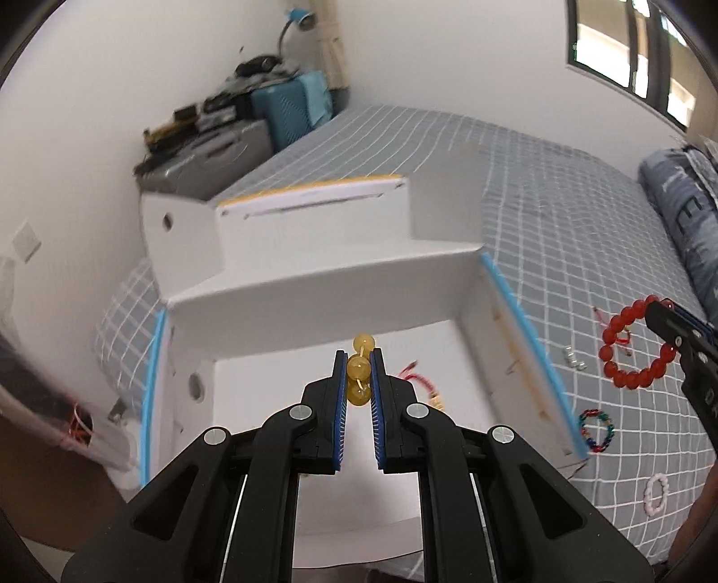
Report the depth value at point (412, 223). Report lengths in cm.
47.7cm
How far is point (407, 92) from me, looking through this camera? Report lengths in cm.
96.5cm
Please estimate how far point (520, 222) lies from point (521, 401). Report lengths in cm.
46.1cm
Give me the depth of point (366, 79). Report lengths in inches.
38.7in
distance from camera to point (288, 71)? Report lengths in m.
0.792m
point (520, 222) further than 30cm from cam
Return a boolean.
True
